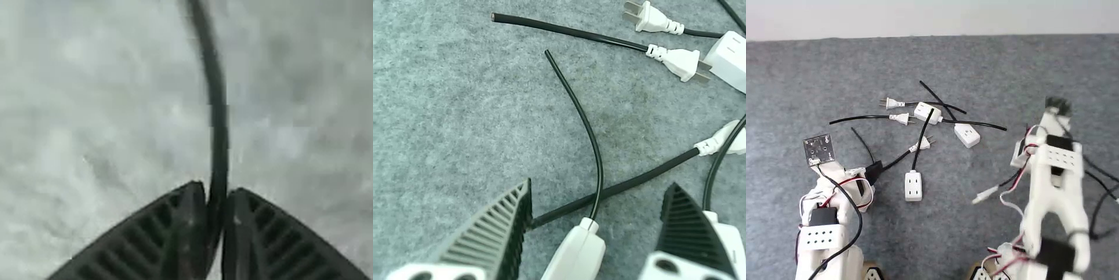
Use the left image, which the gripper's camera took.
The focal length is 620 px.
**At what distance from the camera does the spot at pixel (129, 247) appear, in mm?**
109mm

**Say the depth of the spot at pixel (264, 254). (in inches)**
4.3in

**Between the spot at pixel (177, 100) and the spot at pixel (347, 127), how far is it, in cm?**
4.4cm

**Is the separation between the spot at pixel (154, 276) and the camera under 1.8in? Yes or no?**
no

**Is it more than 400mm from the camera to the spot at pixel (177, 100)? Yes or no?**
no

